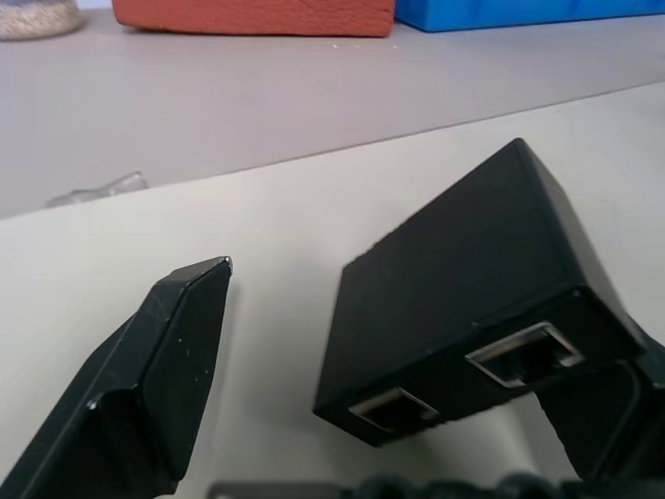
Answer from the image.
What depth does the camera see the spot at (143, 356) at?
6.1 cm.
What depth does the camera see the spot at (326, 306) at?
11.3 cm.
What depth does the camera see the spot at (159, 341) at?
6.3 cm.
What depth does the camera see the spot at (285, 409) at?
9.2 cm.
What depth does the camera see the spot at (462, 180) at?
9.2 cm.
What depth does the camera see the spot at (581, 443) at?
7.1 cm.
